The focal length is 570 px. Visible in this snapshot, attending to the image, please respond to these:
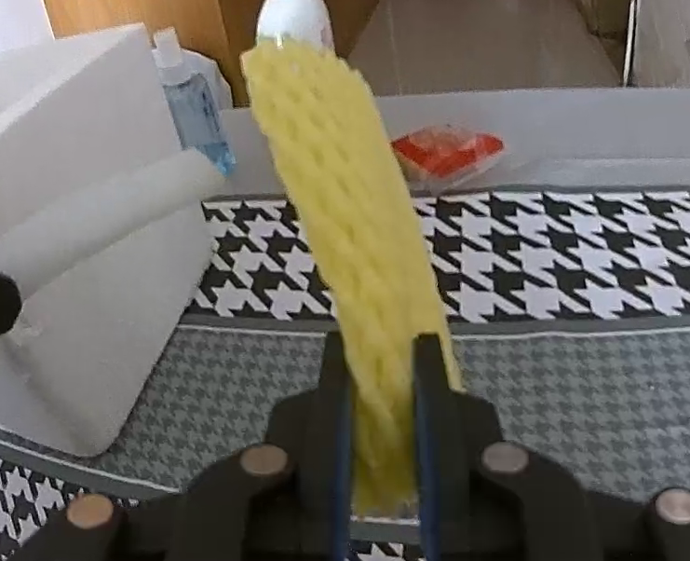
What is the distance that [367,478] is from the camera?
0.109m

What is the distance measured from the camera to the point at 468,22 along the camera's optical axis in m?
2.772

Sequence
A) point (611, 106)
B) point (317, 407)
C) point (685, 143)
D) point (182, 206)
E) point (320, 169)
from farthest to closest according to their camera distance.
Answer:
point (611, 106) > point (685, 143) > point (182, 206) > point (320, 169) > point (317, 407)

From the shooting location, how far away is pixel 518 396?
25.7 centimetres

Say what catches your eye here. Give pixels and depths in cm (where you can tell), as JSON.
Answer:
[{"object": "red packet", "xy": [448, 151], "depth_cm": 37.7}, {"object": "yellow foam net sleeve", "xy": [353, 239]}, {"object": "blue bottle", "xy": [192, 109], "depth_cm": 40.6}, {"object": "houndstooth cloth", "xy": [614, 258], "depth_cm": 30.9}]

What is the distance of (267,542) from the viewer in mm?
73

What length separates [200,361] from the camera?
0.307 m

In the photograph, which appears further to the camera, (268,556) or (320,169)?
(320,169)

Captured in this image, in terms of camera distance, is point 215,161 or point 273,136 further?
point 215,161

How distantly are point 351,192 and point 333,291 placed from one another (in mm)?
21

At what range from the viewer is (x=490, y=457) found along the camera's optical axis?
82 millimetres

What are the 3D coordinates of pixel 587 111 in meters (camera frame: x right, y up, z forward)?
(0.205, 0.140, 0.438)

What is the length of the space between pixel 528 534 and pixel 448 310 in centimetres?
24.1

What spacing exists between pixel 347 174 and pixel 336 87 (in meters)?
0.025

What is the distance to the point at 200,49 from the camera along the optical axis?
1.419 m

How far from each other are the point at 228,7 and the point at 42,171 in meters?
1.358

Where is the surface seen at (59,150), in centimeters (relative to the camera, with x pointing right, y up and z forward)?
(-12.5, 5.3, 22.2)

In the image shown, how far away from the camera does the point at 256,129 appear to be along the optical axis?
0.505 meters
